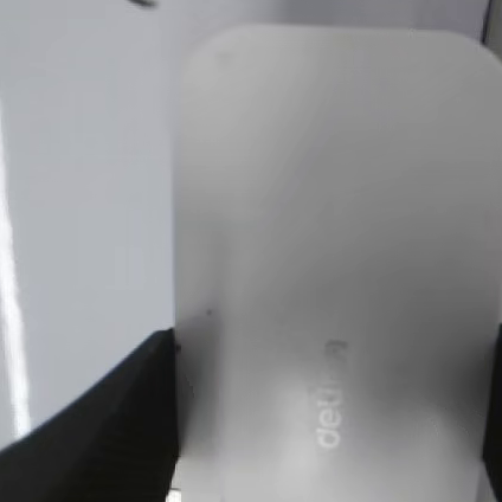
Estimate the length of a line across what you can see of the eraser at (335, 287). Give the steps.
Actual size ~ 6.2 cm
Opposite edges: (176, 286), (500, 289)
Size in pixels = sqrt((500 - 176)**2 + (289 - 286)**2) = 324 px
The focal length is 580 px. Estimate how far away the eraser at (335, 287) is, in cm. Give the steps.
Depth = focal length * actual size / size in pixels = 580 * 6.2 / 324 = 11.1 cm
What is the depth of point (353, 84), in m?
0.102
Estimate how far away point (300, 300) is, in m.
0.110
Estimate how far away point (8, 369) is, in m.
0.243
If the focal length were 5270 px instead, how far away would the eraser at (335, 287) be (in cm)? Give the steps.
Depth = focal length * actual size / size in pixels = 5270 * 6.2 / 324 = 100.8 cm
